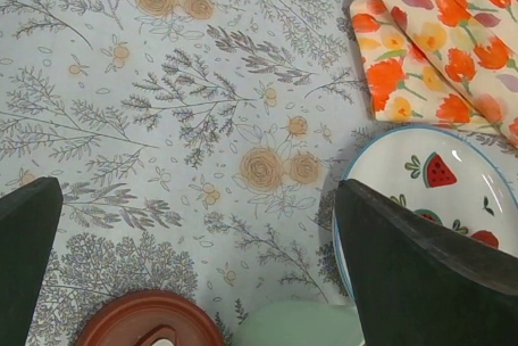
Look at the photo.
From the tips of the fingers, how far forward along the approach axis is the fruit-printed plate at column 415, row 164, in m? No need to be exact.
The axial distance from the jaws to the fruit-printed plate is 0.19 m.
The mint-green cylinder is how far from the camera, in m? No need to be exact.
From the look of it, the mint-green cylinder is 0.29 m from the camera.
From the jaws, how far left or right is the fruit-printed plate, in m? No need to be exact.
For the fingers to line up with the fruit-printed plate, the hand should shift 0.20 m right.
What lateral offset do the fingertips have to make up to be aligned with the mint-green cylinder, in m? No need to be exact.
Laterally, the mint-green cylinder lies away from the gripper tips by 0.06 m right.
